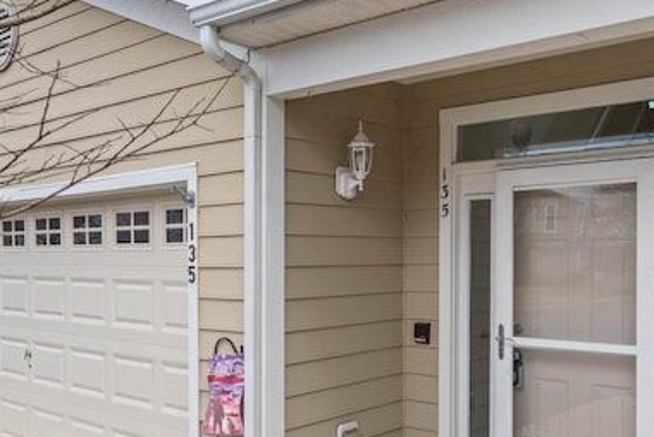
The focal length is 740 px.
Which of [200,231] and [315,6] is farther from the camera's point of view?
[200,231]

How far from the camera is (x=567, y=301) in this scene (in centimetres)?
387

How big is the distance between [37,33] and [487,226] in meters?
3.51

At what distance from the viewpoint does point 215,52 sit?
3578mm

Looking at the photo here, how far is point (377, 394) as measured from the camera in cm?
431

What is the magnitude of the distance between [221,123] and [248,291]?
944mm

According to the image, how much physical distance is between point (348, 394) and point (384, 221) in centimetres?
106

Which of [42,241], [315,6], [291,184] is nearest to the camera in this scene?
[315,6]

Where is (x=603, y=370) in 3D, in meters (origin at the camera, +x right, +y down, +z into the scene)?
(1.44, 0.79, 3.73)

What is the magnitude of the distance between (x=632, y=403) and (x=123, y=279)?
127 inches

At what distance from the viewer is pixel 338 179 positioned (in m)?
4.11

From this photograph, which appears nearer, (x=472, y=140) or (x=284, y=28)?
(x=284, y=28)

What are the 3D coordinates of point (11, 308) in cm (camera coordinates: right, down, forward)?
(-253, 73, 598)

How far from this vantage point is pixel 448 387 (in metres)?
4.31

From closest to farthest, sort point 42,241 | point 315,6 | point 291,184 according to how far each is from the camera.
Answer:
1. point 315,6
2. point 291,184
3. point 42,241

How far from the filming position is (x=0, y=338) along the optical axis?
6.07 m

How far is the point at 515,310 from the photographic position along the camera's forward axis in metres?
4.04

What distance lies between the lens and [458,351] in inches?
170

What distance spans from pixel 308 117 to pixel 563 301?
169cm

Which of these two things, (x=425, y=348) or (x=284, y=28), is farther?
(x=425, y=348)

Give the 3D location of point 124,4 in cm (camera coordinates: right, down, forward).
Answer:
(-121, -128, 459)

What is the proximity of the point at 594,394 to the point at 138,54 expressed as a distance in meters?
3.29

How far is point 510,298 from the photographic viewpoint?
4030mm
